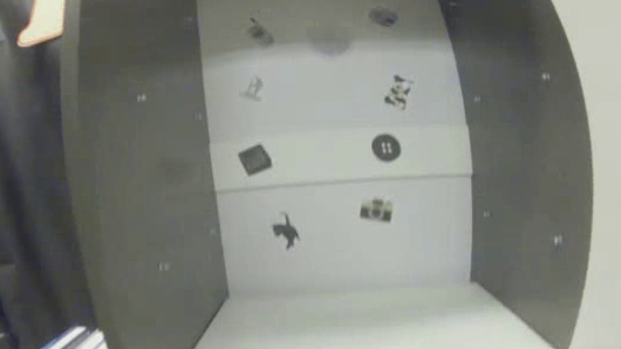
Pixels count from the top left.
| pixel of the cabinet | (142, 172) |
